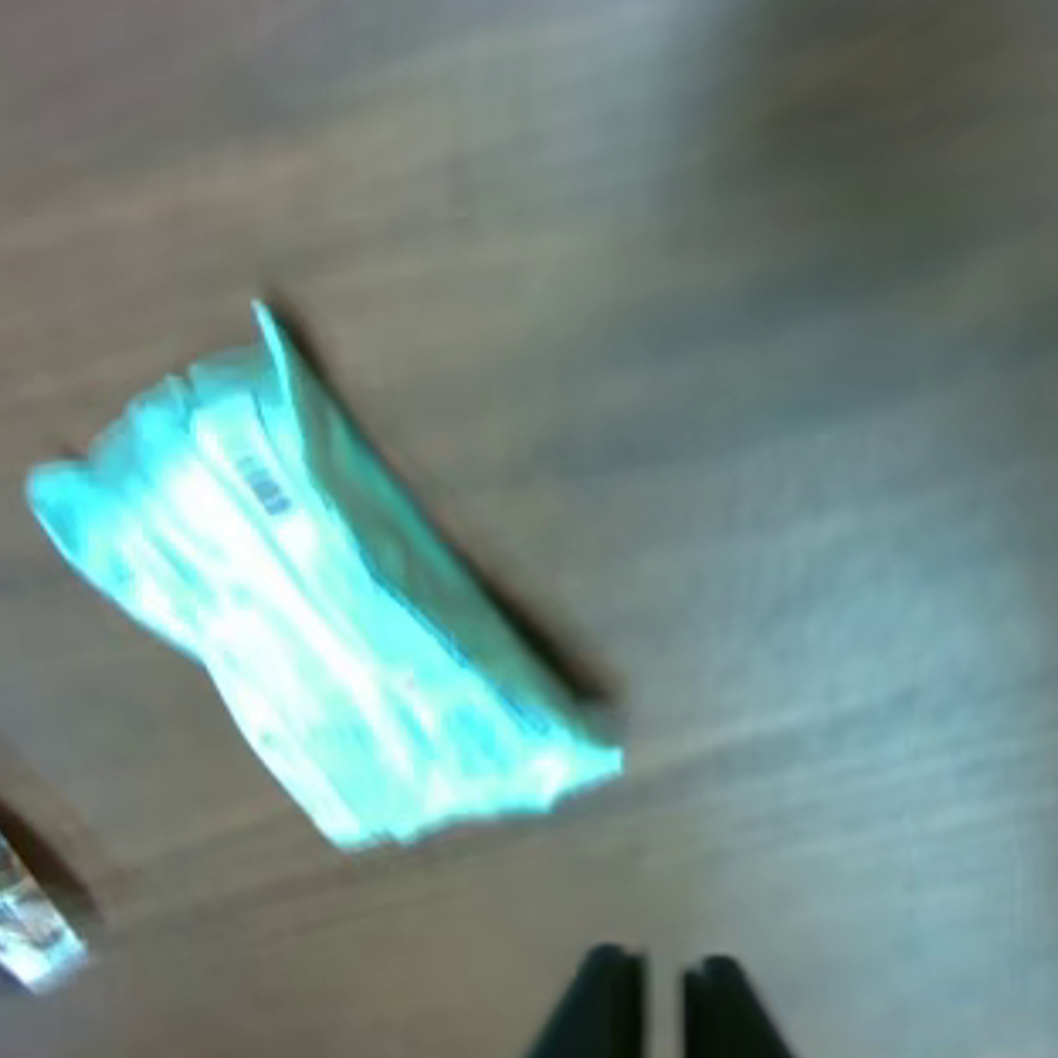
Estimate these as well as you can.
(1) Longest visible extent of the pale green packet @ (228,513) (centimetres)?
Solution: 12.4 cm
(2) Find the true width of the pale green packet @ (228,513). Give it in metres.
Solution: 0.064 m
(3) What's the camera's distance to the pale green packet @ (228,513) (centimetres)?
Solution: 23.4 cm
